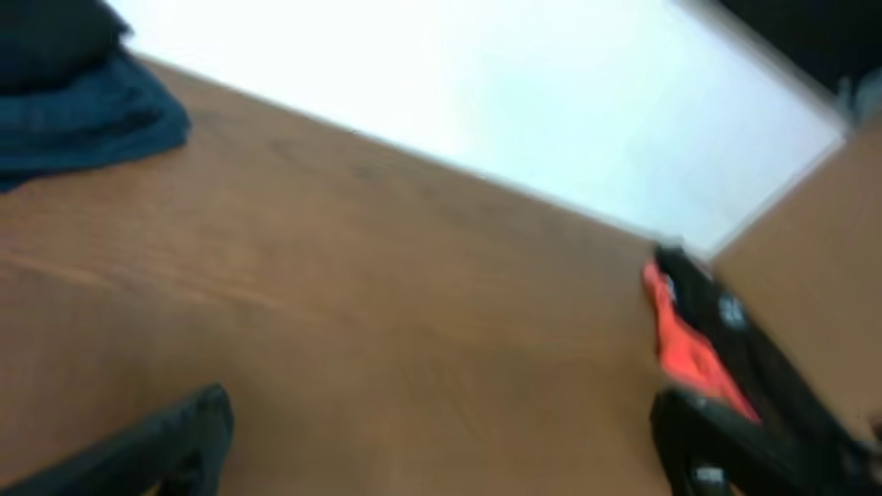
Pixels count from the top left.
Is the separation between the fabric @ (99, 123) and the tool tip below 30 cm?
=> no
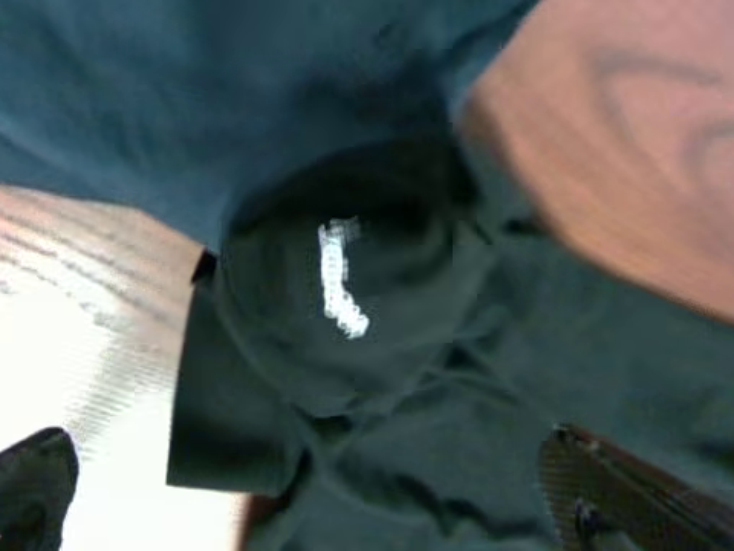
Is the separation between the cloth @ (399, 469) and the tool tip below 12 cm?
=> no
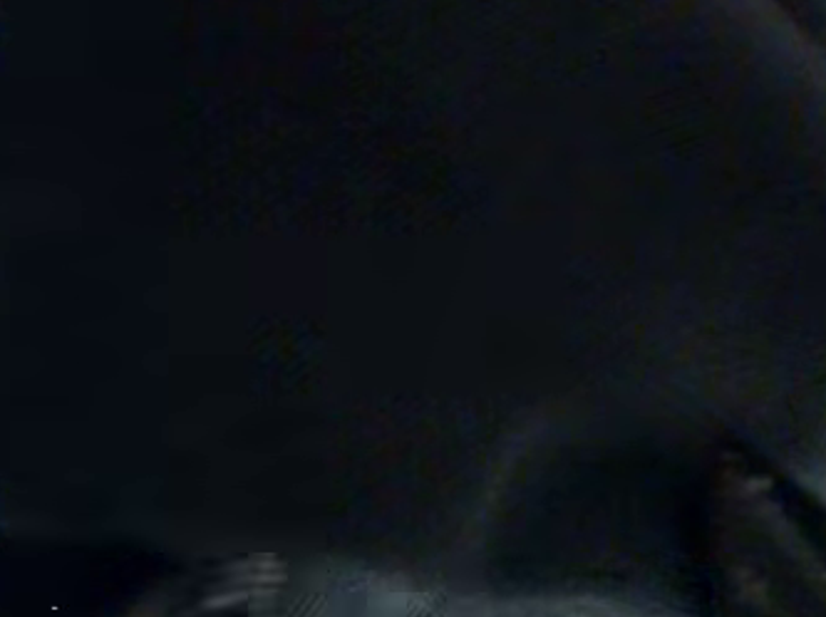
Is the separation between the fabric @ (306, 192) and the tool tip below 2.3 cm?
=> no
